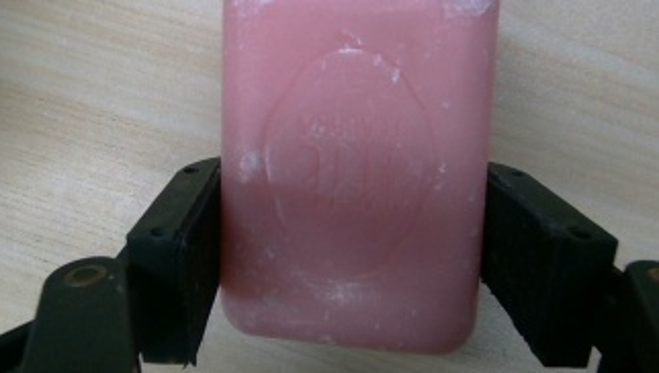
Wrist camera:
How far is the spot at (303, 140) from where the picture was taken?
1) 73 mm 2) 123 mm
1)
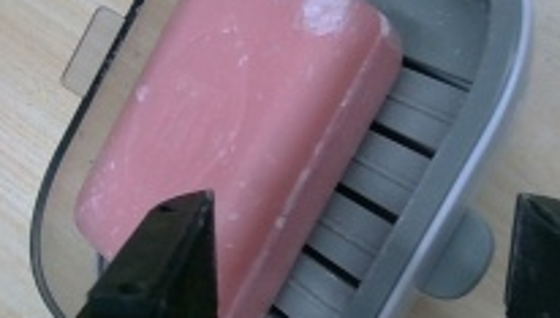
How far is the spot at (449, 53) from where the picture was taken?
1) 672 mm 2) 1443 mm 3) 146 mm 4) 313 mm
3)
